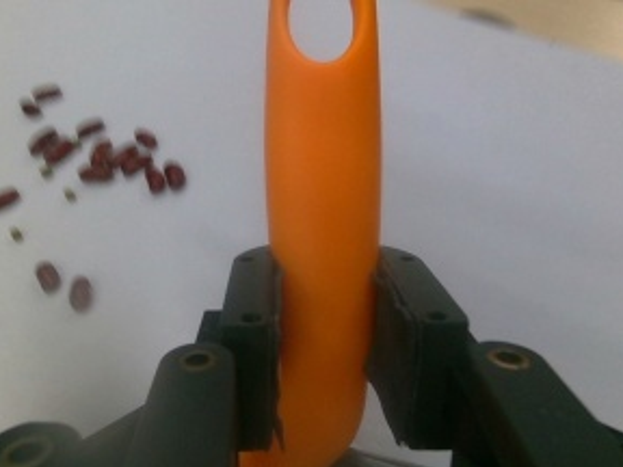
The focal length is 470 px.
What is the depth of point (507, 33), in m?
0.27
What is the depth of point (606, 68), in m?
0.24
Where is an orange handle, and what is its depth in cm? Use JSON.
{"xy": [323, 94], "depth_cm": 8.3}
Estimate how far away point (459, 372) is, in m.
0.07
